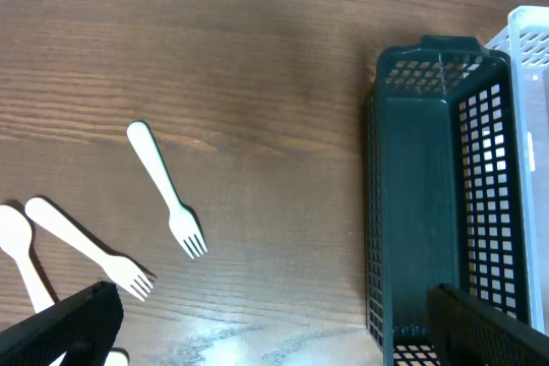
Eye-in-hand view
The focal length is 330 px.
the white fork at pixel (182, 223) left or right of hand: left
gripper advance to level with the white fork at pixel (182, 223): 0.22 m
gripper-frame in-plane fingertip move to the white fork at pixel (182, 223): 0.09 m to the left / 0.12 m down
